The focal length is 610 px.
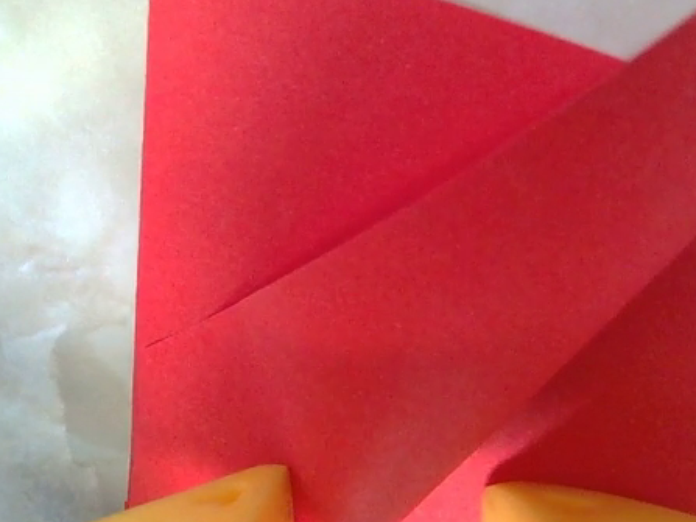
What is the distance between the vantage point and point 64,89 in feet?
0.287

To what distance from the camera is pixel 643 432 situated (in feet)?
0.226

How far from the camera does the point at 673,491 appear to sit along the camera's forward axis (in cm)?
7.0

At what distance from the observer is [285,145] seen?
0.074m

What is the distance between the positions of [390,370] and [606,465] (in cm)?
2.9

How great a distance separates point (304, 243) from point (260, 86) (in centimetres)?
2.0

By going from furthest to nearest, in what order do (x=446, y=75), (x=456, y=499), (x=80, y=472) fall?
(x=80, y=472), (x=456, y=499), (x=446, y=75)

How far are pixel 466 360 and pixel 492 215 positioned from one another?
1.9 centimetres

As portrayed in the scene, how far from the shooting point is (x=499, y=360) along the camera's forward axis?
0.238 feet

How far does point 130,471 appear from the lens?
0.117 m

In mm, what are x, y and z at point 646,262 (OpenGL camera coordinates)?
(31, 0, -61)

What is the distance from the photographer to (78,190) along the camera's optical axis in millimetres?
95

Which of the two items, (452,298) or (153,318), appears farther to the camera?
(153,318)

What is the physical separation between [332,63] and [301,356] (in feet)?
0.128

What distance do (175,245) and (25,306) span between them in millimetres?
42

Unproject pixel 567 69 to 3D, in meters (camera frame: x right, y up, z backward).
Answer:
(0.021, 0.019, -0.057)

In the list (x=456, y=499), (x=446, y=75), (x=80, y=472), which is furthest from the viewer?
(x=80, y=472)

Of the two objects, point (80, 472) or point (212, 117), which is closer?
point (212, 117)

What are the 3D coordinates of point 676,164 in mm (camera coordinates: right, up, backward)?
(32, 9, -56)

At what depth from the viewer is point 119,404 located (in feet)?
0.368

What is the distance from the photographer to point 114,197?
0.302ft

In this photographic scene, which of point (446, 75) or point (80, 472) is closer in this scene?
point (446, 75)

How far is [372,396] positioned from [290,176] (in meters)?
0.031
